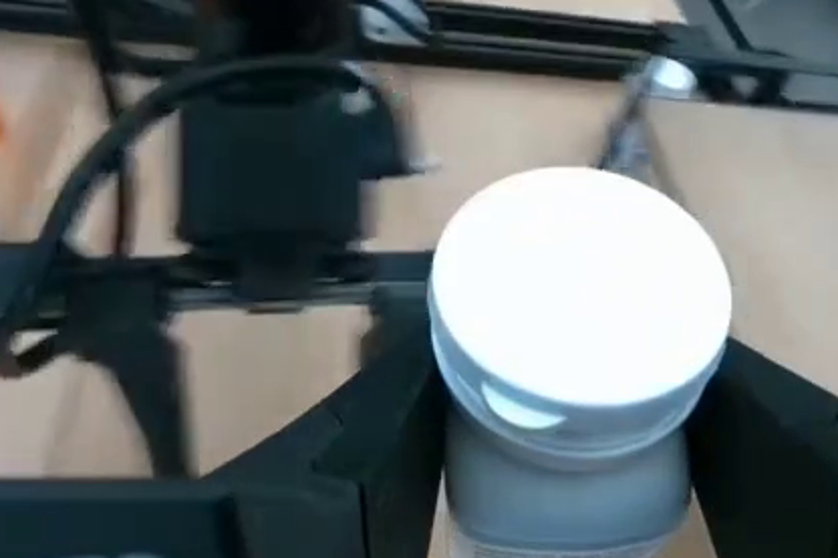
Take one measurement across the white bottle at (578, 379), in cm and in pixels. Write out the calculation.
True size ≈ 3.0 cm
Opposite edges: (446, 379), (708, 379)
Apparent size = 708 − 446 = 262 px
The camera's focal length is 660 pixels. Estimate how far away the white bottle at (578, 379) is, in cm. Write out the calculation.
Depth = focal length × true size / apparent size = 660 × 3.0 / 262 = 7.6 cm
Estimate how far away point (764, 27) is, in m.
2.48
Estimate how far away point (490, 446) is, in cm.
8.0
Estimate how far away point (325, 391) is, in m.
0.37
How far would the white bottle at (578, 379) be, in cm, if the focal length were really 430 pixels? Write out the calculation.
Depth = focal length × true size / apparent size = 430 × 3.0 / 262 = 4.9 cm
